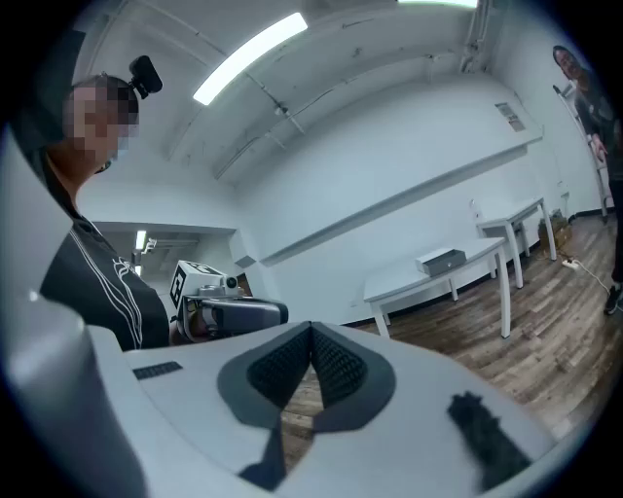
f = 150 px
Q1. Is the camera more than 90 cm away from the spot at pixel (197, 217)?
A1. Yes.

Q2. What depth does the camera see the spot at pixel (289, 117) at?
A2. Somewhere near 1.456 m.

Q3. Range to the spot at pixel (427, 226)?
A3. Depth: 1.425 m.

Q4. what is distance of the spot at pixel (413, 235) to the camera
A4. It's 1.499 m away.

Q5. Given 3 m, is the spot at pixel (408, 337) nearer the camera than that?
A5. Yes.

